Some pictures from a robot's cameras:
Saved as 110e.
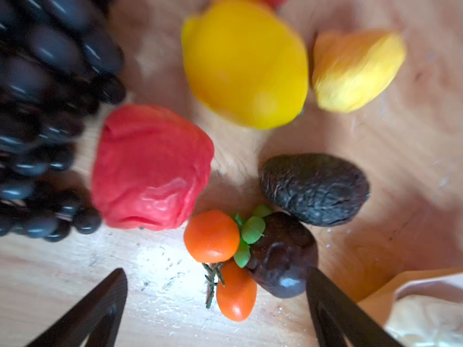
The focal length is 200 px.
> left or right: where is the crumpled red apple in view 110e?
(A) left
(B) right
A
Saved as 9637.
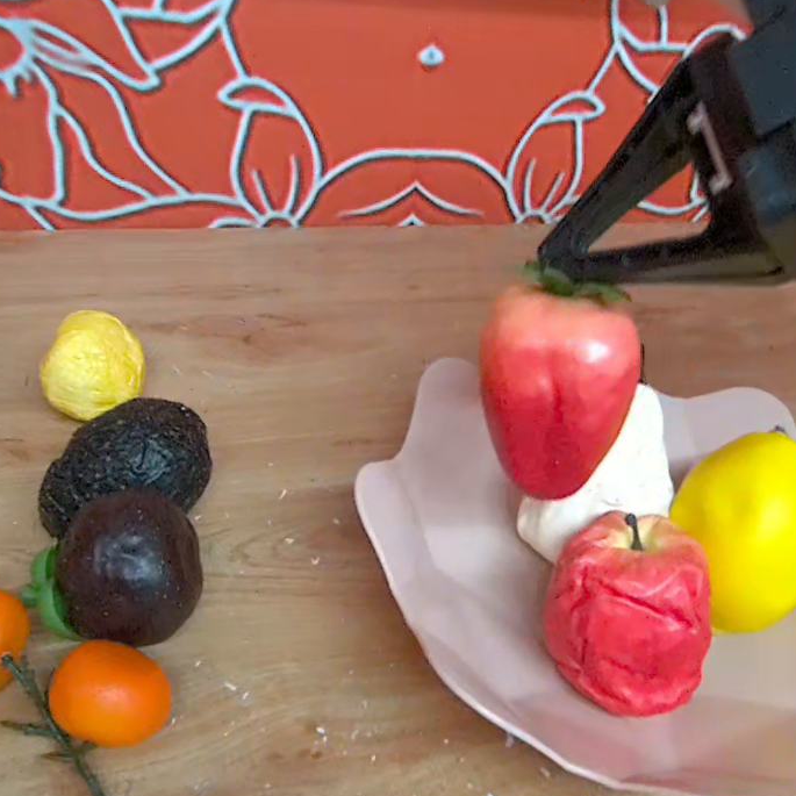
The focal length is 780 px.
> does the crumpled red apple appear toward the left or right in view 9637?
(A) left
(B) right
B
